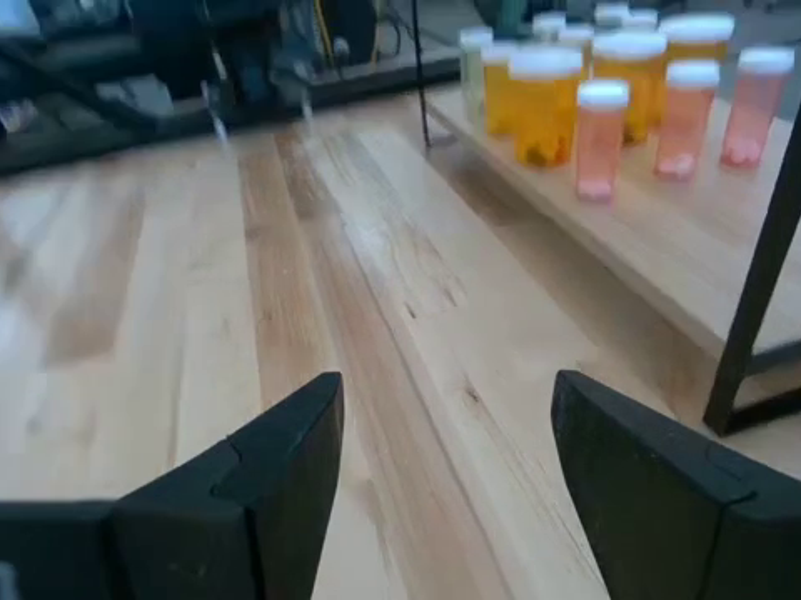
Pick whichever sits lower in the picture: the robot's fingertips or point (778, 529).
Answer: Point (778, 529).
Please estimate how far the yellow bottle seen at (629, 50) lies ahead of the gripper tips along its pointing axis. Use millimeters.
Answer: Approx. 273 millimetres.
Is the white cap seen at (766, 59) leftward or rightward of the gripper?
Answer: Right.
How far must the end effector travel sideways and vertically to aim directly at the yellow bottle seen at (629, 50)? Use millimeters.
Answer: Right: 130 millimetres, up: 86 millimetres.
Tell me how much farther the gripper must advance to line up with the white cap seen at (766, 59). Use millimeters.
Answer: Approx. 234 millimetres.
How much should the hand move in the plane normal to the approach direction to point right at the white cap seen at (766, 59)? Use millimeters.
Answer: Right: 193 millimetres, up: 79 millimetres.
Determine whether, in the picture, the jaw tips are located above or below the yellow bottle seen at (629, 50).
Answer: Below.
